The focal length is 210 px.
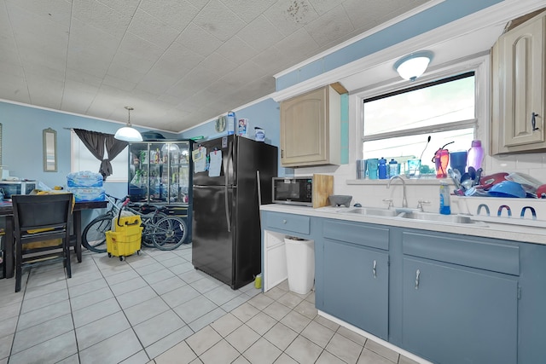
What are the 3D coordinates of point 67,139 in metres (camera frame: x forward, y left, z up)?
(3.78, 3.78, 0.79)

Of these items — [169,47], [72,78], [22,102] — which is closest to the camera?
[169,47]

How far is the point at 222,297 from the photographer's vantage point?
6.68 ft

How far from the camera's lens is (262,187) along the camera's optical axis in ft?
8.08

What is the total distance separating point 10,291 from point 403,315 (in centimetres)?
357

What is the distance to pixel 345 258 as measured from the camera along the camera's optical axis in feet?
5.08

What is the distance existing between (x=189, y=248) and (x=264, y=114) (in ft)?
8.61

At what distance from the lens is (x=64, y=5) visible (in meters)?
1.55

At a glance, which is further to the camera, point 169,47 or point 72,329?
point 169,47

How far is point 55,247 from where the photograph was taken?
2439 mm

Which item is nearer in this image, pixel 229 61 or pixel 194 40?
pixel 194 40

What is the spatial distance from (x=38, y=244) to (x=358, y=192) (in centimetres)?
388

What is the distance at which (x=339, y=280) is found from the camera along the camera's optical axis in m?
1.58

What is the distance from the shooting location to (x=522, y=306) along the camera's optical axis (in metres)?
0.98

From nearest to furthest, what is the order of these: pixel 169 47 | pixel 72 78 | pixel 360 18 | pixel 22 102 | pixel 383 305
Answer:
pixel 383 305 → pixel 360 18 → pixel 169 47 → pixel 72 78 → pixel 22 102

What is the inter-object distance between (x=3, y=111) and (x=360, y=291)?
18.1ft

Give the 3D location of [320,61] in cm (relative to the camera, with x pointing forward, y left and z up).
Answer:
(222, -51, 130)

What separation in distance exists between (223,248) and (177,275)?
802 millimetres

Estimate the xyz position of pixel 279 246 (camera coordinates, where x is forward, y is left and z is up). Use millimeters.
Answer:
(2305, -72, -728)

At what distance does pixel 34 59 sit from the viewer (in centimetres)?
221

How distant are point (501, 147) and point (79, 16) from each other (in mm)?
3254

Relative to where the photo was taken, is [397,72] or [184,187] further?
[184,187]

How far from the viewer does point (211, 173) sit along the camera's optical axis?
2363 millimetres
